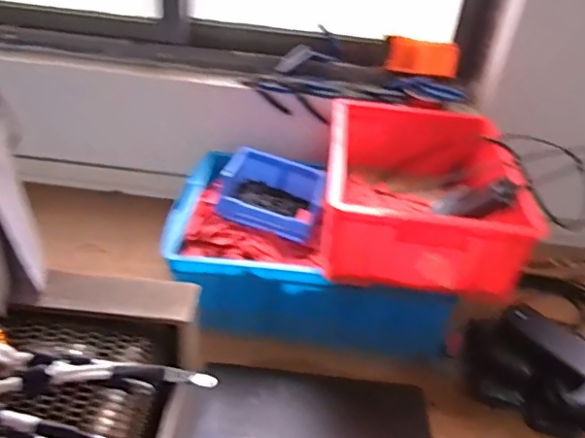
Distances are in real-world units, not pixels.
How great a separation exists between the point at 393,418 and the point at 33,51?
1.005 meters

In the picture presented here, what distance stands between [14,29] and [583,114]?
1.157m

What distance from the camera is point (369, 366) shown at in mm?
894

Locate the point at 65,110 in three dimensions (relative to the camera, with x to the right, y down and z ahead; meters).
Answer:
(-0.568, -0.272, 1.361)

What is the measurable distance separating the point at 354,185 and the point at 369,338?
29.1 cm

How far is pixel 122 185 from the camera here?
126.0cm

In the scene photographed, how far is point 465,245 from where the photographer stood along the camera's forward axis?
75.5 cm

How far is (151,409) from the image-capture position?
62.0 centimetres

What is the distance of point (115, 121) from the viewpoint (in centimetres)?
152.0

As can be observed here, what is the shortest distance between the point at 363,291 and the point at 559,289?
1.410 ft

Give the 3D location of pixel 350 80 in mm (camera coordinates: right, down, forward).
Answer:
(119, -287, 1135)

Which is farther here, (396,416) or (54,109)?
(54,109)

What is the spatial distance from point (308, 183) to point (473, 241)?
1.333 ft

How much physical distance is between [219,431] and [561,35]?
93.0 centimetres

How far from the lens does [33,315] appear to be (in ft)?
2.114

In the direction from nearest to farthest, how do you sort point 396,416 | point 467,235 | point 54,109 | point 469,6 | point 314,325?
point 467,235, point 396,416, point 314,325, point 469,6, point 54,109

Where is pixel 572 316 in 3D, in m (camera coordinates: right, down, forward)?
(0.511, 0.178, 1.000)

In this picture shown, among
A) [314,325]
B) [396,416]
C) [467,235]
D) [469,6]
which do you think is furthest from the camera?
[469,6]

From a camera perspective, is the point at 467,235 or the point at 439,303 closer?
the point at 467,235

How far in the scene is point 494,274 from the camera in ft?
2.587

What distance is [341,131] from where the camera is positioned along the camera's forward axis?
91.4 cm

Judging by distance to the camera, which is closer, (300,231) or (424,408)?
(424,408)

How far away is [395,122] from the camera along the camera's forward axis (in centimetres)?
103.4
